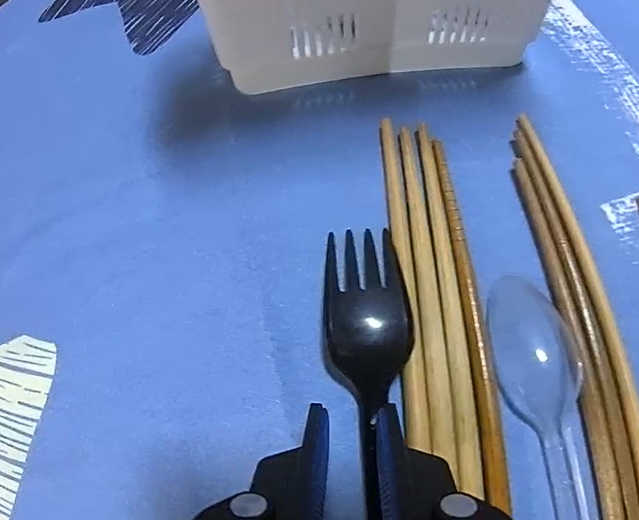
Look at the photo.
**Question:** From the camera, how far is the point at (269, 241)? Answer in inches.
**Answer:** Roughly 6.3 in.

**Question:** Can you see whether the point at (358, 293) or the point at (570, 50) is farther from the camera?
**Answer:** The point at (570, 50) is more distant.

**Question:** How far off is the point at (538, 284) from whoever took this picture? Answer in inches.
**Answer:** 5.7 in, roughly.

**Question:** Tell me how far into the scene the point at (505, 470) sits, measured from the camera. Answer in inches.
**Answer:** The point at (505, 470) sits about 4.7 in away.

**Question:** What's the distance to the point at (333, 511) from the camera position? Answer in inches.
**Answer:** Estimated at 4.8 in.

**Question:** How far apart, point to point, are the point at (269, 241) and the point at (278, 1)? Answer in inches.
**Answer:** I get 3.4 in.

